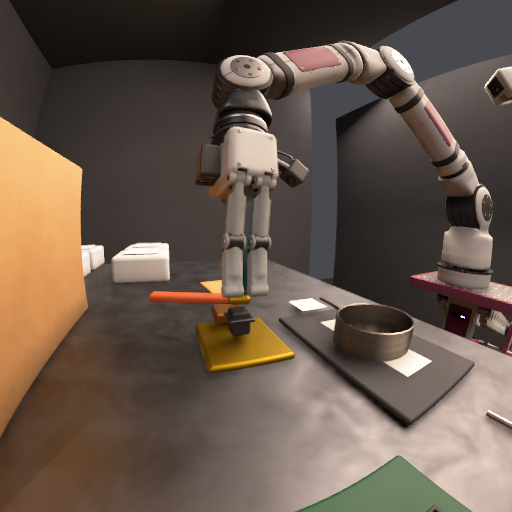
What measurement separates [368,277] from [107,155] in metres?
2.97

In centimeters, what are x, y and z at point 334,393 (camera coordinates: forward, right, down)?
(20.8, 7.9, 13.8)

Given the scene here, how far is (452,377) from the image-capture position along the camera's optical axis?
7.17 inches

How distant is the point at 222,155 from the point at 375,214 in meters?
2.60

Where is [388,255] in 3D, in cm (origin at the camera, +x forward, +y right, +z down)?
(227.4, 138.6, -0.5)

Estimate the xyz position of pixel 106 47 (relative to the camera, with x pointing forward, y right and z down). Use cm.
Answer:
(132.0, -137.2, -191.4)

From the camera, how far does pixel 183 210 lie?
2.08m

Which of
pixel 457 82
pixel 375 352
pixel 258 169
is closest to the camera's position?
pixel 258 169

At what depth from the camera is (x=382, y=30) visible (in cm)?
115.9

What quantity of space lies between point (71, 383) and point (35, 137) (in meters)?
2.61

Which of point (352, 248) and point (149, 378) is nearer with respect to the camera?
point (149, 378)

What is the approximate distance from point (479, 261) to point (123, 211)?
7.524ft

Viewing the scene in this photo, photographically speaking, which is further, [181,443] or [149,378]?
[149,378]

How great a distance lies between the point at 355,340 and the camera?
10.02 inches

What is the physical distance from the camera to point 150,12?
1042mm

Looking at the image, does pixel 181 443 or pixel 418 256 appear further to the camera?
pixel 418 256

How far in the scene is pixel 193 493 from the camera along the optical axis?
0.320ft

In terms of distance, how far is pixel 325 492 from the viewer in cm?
9.9

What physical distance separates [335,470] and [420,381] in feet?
0.46

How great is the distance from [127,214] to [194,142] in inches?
35.10

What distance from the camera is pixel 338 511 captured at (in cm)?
7.9

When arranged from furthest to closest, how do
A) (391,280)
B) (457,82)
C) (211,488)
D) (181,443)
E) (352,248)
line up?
(352,248)
(391,280)
(457,82)
(181,443)
(211,488)

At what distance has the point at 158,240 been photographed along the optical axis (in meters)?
2.04
